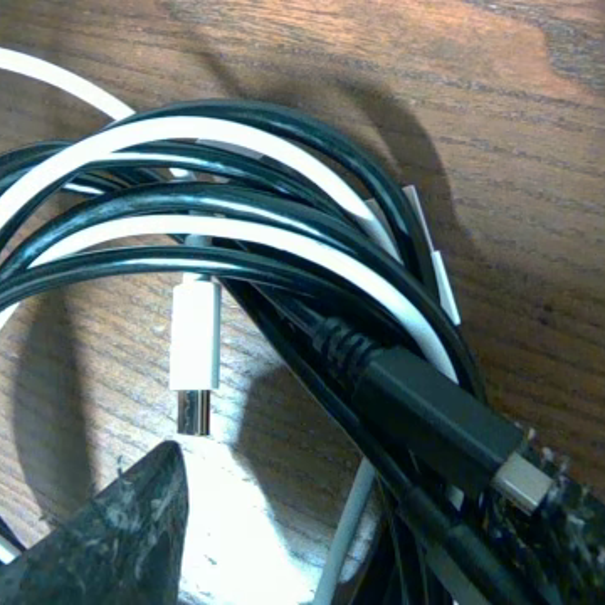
Question: If the camera were level and pointing due north, would the white plug @ (x=194, y=343) be toward the west or east?
Answer: West.

Question: Which way should the camera pan to bring the black plug @ (x=437, y=412) to the centre of the view, right or left?
Answer: Right.

Question: Suppose something hits the black plug @ (x=437, y=412) on the side next to the white plug @ (x=194, y=343). Does the black plug @ (x=437, y=412) move left or right in the image?
Answer: Right.

